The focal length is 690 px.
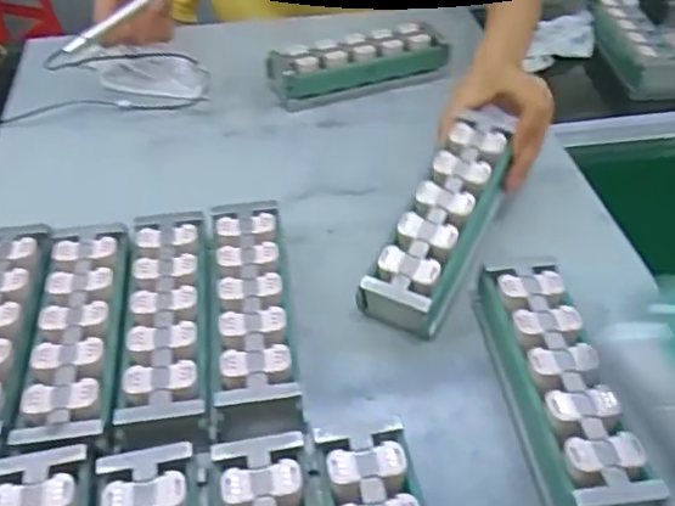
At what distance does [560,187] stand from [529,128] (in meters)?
0.103

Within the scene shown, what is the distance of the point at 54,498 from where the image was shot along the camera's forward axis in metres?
0.379

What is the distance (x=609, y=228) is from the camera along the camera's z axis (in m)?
0.604

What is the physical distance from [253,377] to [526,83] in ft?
1.062

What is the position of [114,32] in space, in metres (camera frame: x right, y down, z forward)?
(-0.224, -0.223, 0.695)

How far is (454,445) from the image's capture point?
0.453 m

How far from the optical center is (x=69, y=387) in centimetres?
43.1

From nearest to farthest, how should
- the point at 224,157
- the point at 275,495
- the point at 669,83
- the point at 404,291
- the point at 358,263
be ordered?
the point at 275,495
the point at 404,291
the point at 358,263
the point at 224,157
the point at 669,83

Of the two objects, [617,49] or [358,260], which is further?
[617,49]

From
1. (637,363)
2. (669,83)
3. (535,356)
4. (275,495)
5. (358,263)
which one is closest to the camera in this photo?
(637,363)

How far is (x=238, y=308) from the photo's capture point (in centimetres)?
47.9

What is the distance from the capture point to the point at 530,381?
43.8 centimetres

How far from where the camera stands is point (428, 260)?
0.497 metres

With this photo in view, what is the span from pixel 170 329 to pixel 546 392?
0.246m

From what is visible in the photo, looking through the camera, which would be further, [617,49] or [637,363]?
[617,49]

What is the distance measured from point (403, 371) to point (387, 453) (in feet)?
0.354

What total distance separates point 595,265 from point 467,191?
13.0 centimetres

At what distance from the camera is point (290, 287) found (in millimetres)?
552

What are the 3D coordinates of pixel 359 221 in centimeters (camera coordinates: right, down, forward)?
(1.9, -2.7, 60.8)

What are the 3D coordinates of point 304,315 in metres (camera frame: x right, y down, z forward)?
(-0.025, 0.048, 0.531)

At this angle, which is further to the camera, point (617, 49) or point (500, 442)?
point (617, 49)

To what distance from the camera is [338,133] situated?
718 mm

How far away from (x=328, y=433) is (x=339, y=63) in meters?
0.459
